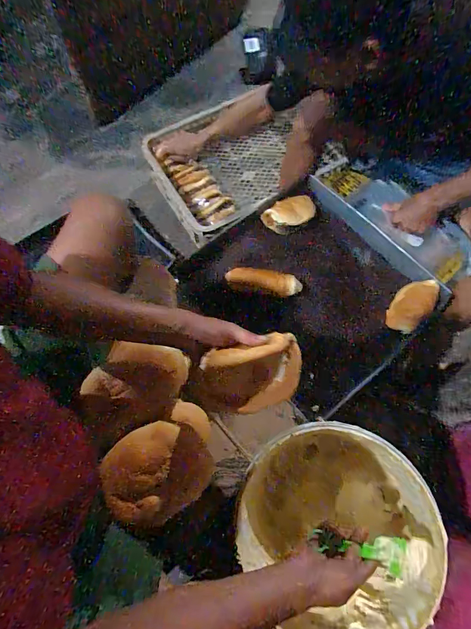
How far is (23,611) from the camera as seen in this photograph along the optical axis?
0.389m

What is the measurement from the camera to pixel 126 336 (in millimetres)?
498

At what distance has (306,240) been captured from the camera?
0.892m

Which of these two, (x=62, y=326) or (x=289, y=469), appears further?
(x=289, y=469)

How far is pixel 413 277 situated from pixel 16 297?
782mm

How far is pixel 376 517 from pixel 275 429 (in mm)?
233

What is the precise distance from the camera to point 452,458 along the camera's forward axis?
0.663 metres

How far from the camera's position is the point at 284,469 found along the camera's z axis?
69.3 cm

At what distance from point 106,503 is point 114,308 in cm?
28.3

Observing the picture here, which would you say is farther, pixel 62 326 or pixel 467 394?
pixel 467 394

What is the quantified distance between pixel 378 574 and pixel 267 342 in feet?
1.595

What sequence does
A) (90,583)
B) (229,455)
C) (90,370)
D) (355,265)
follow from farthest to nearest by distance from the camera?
1. (355,265)
2. (229,455)
3. (90,370)
4. (90,583)

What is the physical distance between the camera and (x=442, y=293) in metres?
0.745

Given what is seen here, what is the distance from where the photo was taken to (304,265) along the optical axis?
2.925 ft

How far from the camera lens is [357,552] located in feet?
1.558

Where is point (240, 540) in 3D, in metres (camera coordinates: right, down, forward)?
(0.008, 0.355, 0.539)

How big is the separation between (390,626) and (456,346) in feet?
1.624

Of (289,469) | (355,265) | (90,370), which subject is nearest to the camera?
(90,370)

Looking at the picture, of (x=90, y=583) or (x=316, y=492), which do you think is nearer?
(x=90, y=583)

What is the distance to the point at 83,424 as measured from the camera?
52.3cm

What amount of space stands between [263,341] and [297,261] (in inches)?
19.37

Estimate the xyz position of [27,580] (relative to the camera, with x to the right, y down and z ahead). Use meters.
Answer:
(-0.250, 0.319, 0.412)

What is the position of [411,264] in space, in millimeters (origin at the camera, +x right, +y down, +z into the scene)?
(410, -117, 800)
